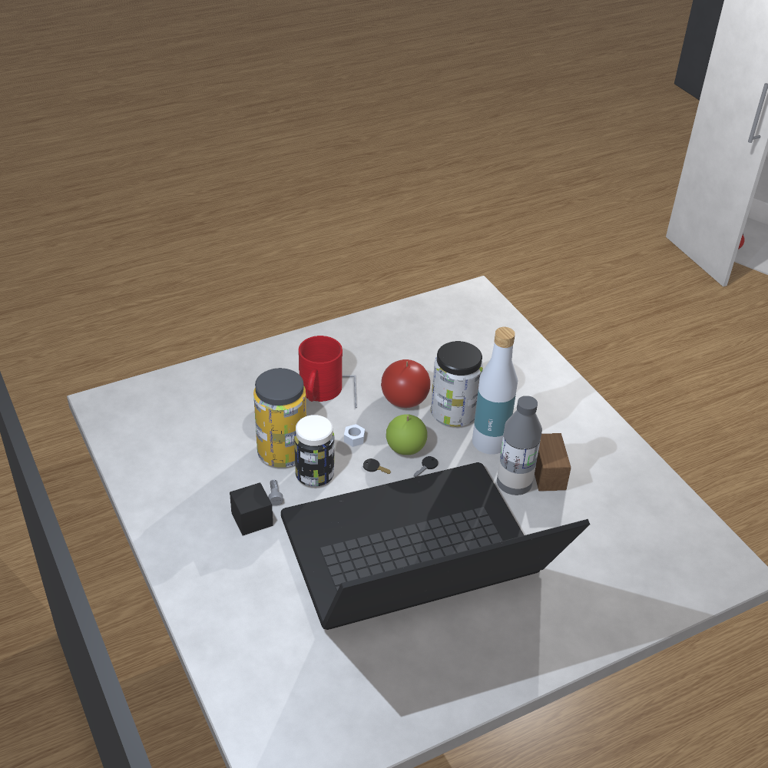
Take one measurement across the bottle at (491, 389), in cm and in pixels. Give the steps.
Real size ≈ 5.9 cm
Edge pixels: (478, 388), (515, 393)
Size in the image = √((515 - 478)² + (393 - 388)²) = 37 px
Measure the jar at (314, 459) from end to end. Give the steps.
Real size ≈ 11.5 cm
Edge pixels: (314, 415), (314, 486)
Size in the image = 486 - 415 = 71 px
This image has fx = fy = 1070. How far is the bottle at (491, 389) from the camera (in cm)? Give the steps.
Distance from the camera = focal length × real size / size in the image = 1070 × 5.9 / 37 = 170.6 cm
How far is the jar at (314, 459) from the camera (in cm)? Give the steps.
Distance from the camera = focal length × real size / size in the image = 1070 × 11.5 / 71 = 173.3 cm
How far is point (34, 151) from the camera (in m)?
3.66
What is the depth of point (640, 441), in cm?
179.7
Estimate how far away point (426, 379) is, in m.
1.80
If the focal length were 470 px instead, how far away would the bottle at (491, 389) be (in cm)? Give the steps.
Distance from the camera = focal length × real size / size in the image = 470 × 5.9 / 37 = 74.9 cm
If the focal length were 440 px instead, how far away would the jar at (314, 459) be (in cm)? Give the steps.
Distance from the camera = focal length × real size / size in the image = 440 × 11.5 / 71 = 71.3 cm
